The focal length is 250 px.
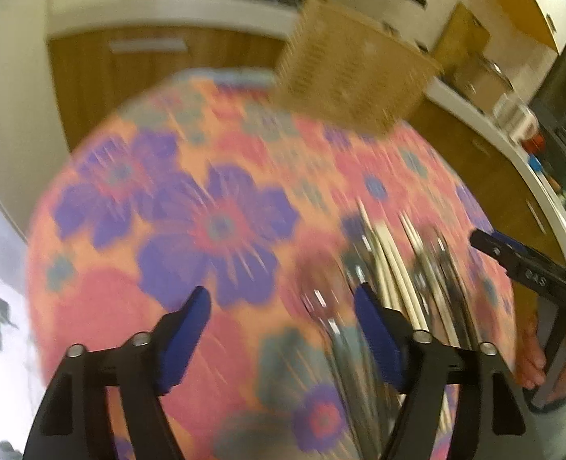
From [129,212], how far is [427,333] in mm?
180

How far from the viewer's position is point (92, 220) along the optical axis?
131 millimetres

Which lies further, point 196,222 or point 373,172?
point 373,172

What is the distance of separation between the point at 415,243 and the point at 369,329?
0.16 meters

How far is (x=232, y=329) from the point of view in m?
0.13

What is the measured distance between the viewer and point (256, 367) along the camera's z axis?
0.12 meters

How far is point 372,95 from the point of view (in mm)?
258

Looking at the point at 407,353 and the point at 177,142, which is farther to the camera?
the point at 177,142

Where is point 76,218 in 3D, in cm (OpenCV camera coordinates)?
(-14.3, -0.8, 12.7)

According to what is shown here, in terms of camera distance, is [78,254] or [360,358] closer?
[78,254]

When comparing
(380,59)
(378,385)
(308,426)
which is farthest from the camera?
(380,59)

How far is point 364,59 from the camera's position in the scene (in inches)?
8.50

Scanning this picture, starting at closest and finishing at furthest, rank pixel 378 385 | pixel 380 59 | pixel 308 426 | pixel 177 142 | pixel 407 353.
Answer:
pixel 407 353, pixel 308 426, pixel 378 385, pixel 177 142, pixel 380 59

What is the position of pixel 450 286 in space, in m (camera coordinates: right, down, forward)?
(0.176, 0.061, 0.212)

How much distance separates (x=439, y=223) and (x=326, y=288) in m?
0.20

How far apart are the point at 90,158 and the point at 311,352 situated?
0.22 metres

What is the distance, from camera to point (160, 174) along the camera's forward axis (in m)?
0.17

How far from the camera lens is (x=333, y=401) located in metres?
0.12

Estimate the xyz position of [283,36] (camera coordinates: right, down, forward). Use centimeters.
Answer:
(0.0, -32.1, 32.0)

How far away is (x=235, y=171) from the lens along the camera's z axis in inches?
7.73

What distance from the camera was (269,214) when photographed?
184mm

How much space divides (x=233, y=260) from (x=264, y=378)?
0.249ft

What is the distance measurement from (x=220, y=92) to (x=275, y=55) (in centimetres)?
18.5
